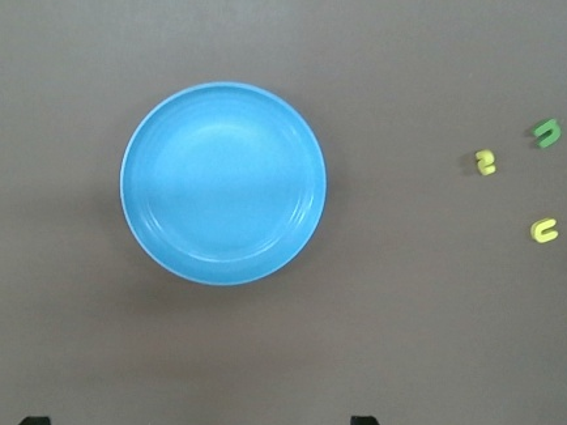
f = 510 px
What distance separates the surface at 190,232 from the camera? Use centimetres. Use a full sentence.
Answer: The camera sees the surface at 190,232 at a depth of 50.5 cm.
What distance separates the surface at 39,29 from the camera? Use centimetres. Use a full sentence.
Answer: The camera sees the surface at 39,29 at a depth of 44.4 cm.
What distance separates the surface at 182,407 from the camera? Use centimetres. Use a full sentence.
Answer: The camera sees the surface at 182,407 at a depth of 55.8 cm.
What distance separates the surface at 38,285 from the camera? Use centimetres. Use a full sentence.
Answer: The camera sees the surface at 38,285 at a depth of 49.8 cm.
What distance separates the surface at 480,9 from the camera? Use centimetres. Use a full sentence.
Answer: The camera sees the surface at 480,9 at a depth of 50.7 cm.
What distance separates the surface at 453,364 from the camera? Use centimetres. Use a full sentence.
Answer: The camera sees the surface at 453,364 at a depth of 60.1 cm.
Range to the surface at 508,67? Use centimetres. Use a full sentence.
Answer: Seen from the camera, the surface at 508,67 lies at a depth of 52.6 cm.
